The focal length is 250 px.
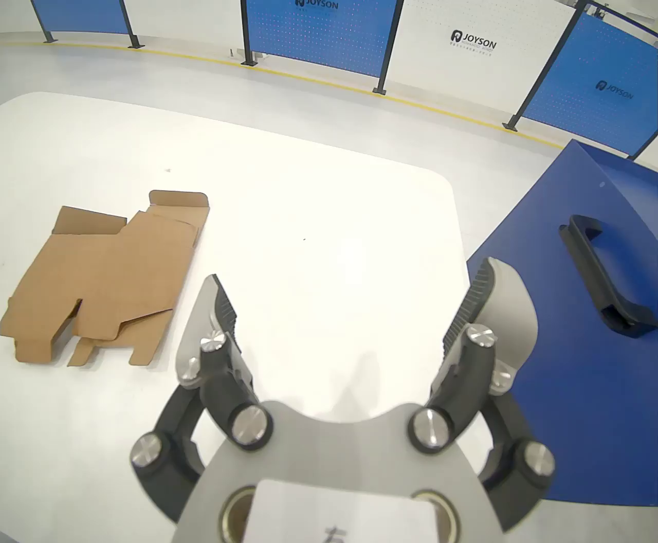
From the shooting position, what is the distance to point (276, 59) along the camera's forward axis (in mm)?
2576

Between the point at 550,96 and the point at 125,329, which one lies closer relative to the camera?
the point at 125,329

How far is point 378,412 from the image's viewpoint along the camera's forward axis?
0.711 feet

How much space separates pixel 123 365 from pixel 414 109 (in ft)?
9.634

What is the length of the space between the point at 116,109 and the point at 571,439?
0.850m

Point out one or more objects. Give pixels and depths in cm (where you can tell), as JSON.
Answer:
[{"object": "black handle", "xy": [602, 272]}, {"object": "white table", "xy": [308, 180], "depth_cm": 41.0}]

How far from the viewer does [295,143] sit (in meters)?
0.473

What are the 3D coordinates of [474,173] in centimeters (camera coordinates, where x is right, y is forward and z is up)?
(104.0, 192.8, 64.8)

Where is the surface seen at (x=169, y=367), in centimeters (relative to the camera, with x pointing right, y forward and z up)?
(-15.6, 21.0, -10.1)

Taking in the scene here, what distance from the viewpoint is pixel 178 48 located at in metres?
2.519

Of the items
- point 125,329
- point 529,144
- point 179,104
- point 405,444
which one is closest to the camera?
point 405,444

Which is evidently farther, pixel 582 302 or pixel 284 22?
pixel 284 22

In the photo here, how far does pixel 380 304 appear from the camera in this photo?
28.7 centimetres

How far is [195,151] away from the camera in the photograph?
41.1 cm

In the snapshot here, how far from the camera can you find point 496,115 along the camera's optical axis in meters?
2.565

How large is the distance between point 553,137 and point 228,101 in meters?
3.267

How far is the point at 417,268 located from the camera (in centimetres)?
32.9

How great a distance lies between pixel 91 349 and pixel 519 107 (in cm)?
340.1
